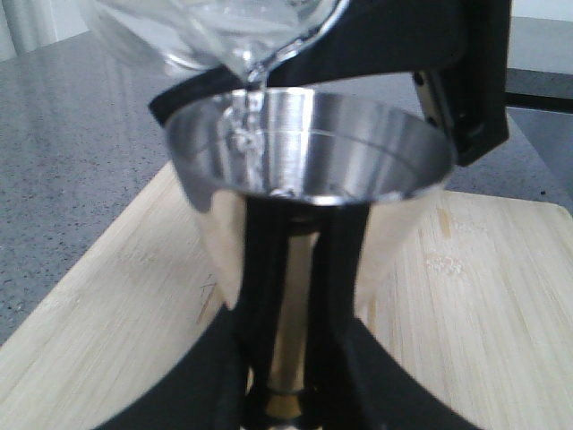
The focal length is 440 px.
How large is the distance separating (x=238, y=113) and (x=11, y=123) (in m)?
0.386

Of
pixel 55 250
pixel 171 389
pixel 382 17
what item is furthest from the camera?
pixel 55 250

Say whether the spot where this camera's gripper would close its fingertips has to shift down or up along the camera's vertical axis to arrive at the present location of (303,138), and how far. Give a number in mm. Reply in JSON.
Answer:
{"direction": "up", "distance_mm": 50}

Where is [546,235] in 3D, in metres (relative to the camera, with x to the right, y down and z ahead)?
(0.157, 0.023, 0.270)

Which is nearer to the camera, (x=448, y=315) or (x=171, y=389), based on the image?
(x=171, y=389)

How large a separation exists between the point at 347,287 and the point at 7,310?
0.211 m

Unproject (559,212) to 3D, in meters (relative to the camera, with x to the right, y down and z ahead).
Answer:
(0.179, 0.010, 0.293)

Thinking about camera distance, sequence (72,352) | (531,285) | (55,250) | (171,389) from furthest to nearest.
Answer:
(55,250)
(531,285)
(72,352)
(171,389)

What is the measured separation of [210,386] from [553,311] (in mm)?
203

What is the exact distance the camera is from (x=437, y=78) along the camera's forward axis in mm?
127

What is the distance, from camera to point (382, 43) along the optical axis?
100 mm

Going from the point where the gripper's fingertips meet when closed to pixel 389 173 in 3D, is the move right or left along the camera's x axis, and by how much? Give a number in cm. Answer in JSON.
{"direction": "right", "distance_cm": 2.9}

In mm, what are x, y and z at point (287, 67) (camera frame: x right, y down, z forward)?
(0, -29, 98)

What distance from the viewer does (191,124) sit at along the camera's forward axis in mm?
99

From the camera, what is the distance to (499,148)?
426mm

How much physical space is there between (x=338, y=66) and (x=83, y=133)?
35.5 cm

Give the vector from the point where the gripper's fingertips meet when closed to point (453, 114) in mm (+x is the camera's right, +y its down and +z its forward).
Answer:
(50, -57, 15)

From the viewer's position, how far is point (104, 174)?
339 mm

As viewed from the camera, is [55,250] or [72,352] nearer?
[72,352]

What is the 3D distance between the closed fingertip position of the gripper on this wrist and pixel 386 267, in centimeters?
12.8

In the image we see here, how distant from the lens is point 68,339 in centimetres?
18.4

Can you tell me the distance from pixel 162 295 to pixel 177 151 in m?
0.133

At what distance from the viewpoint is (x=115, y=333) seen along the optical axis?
0.188 metres

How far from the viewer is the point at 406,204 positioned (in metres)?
0.089

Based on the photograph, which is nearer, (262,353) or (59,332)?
(262,353)

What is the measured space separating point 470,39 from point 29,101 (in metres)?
0.463

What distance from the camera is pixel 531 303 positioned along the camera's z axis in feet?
0.718
